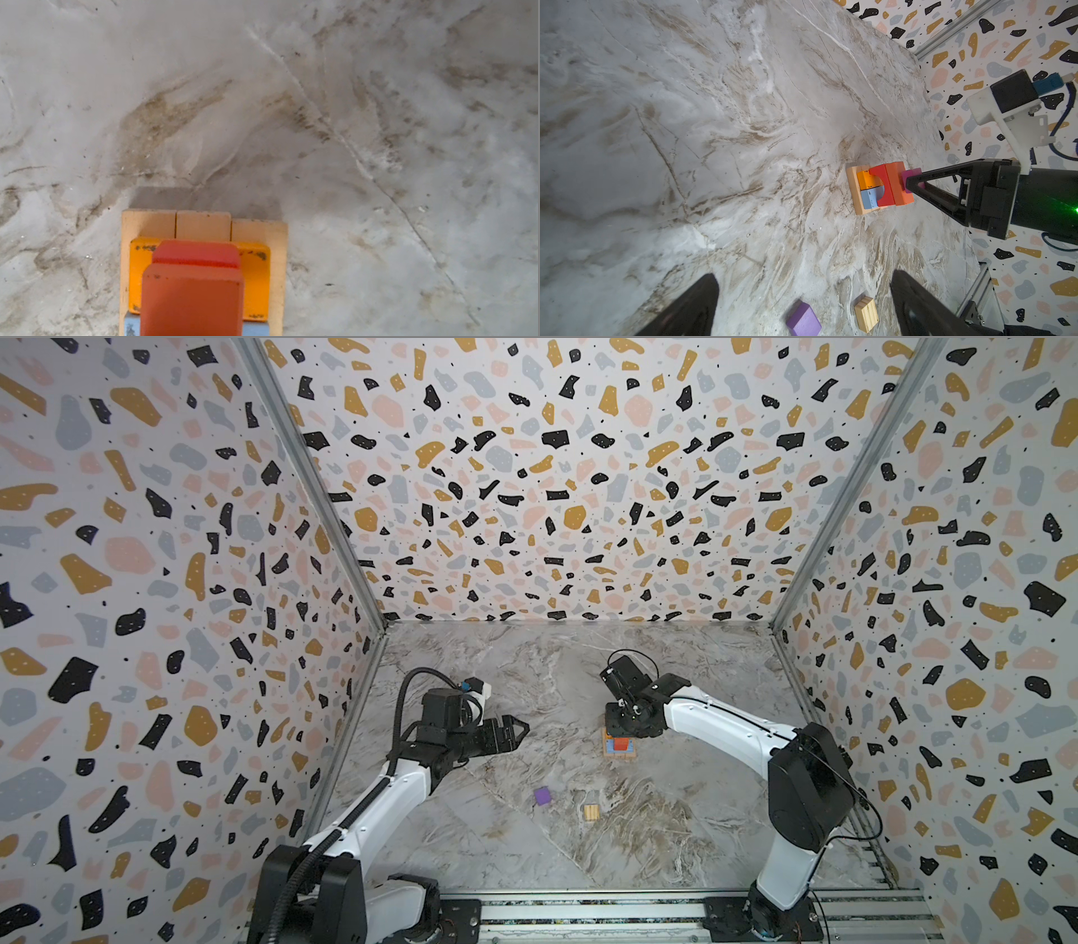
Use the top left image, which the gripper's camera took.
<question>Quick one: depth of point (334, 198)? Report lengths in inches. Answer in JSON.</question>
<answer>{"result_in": 7.2}</answer>
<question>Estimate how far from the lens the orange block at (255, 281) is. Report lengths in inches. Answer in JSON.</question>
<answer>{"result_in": 5.8}</answer>
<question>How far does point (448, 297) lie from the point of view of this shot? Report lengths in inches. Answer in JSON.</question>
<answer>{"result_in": 7.5}</answer>
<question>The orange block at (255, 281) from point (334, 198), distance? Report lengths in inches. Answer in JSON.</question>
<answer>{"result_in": 2.3}</answer>
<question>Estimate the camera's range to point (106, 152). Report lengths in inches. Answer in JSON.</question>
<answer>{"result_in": 6.5}</answer>
